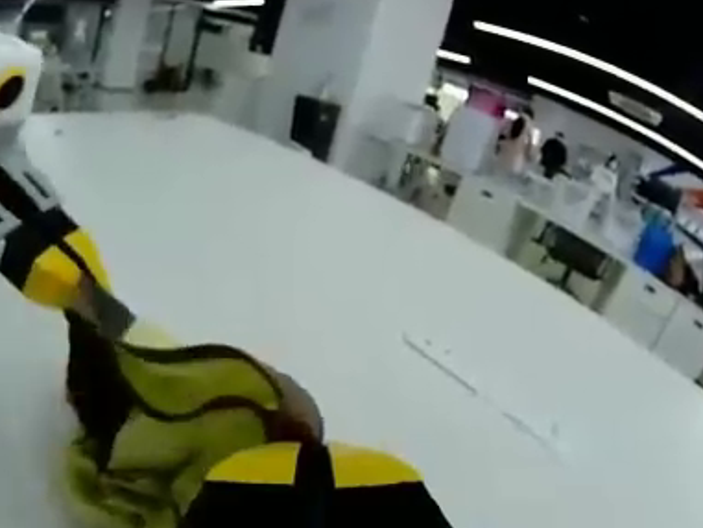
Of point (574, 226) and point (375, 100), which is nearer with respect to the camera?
point (574, 226)

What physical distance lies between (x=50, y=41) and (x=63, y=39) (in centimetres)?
21.6

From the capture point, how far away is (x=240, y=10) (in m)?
5.316

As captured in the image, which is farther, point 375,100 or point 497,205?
point 375,100

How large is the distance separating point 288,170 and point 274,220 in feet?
1.453

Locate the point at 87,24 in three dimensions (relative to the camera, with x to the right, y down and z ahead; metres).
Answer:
(-3.934, -3.758, 4.173)

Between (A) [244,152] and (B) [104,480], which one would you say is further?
(A) [244,152]

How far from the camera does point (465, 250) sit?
3.298 ft

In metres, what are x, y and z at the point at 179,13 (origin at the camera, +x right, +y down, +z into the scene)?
(-2.683, -4.131, 5.002)

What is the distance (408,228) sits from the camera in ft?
3.357

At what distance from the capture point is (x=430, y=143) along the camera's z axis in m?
2.714

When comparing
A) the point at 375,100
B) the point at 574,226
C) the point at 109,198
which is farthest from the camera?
the point at 375,100

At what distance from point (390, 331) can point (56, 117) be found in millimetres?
1588

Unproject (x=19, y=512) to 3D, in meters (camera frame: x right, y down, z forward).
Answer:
(-0.247, 0.191, 0.169)

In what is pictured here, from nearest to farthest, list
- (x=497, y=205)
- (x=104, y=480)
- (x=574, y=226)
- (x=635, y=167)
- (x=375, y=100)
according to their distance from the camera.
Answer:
(x=104, y=480)
(x=574, y=226)
(x=497, y=205)
(x=375, y=100)
(x=635, y=167)

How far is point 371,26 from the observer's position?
2.539 meters

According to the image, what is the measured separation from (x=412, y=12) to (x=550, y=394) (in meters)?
3.181

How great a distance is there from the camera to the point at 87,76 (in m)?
4.299

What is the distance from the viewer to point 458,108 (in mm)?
2373

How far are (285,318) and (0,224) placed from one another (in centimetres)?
40.5

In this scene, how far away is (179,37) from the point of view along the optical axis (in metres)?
5.249

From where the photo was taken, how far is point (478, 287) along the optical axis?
816 millimetres

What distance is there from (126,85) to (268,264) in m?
6.375
